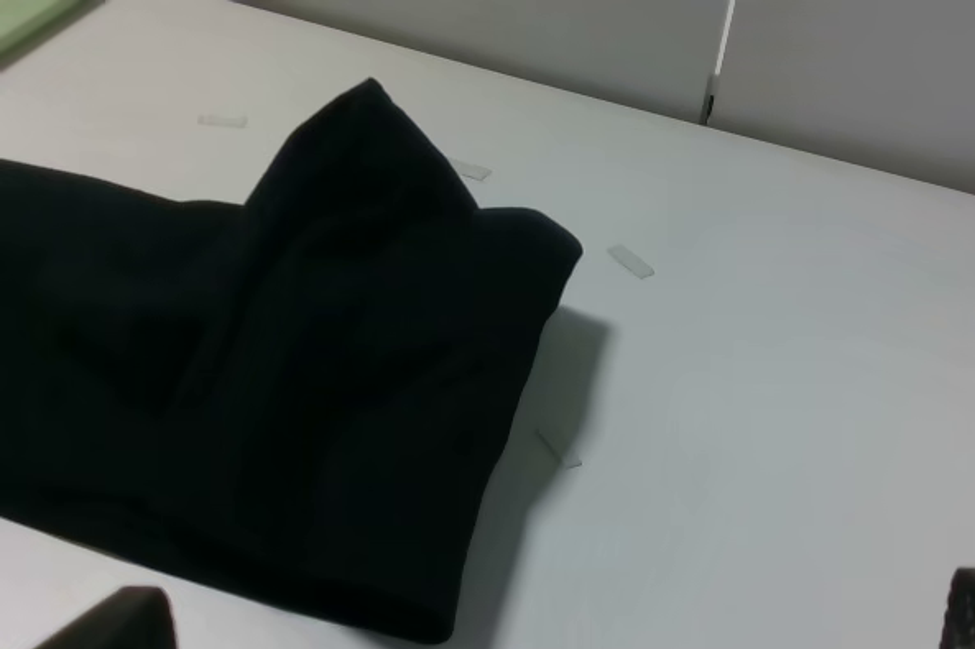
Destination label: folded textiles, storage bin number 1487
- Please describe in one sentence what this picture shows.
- A piece of black fabric lies on a white surface with a few small, translucent strips scattered around it, and part of a green object is visible in the upper-left corner.
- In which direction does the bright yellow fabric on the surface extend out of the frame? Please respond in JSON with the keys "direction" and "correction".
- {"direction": "left", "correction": "The fabric is black, not bright yellow."}
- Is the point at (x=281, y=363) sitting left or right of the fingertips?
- left
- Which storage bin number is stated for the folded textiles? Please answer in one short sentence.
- The stated storage bin number is 1487.
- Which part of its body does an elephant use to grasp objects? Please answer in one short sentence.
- An elephant uses its trunk to grasp objects.
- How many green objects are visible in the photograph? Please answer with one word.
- One
